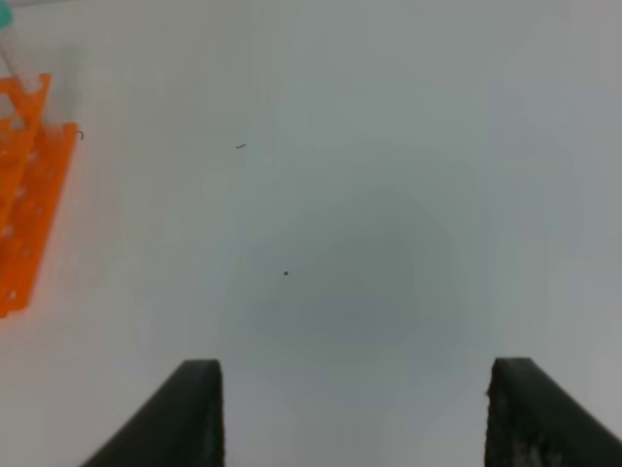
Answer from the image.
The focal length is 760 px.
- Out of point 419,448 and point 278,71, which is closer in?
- Point 419,448
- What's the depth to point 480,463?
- Approximately 0.374 metres
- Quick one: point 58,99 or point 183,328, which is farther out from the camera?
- Point 58,99
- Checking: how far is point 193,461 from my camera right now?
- Approximately 0.100 metres
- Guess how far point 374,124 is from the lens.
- Approximately 0.536 metres
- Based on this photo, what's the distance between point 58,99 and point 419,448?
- Approximately 0.395 metres
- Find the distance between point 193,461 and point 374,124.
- Approximately 0.453 metres
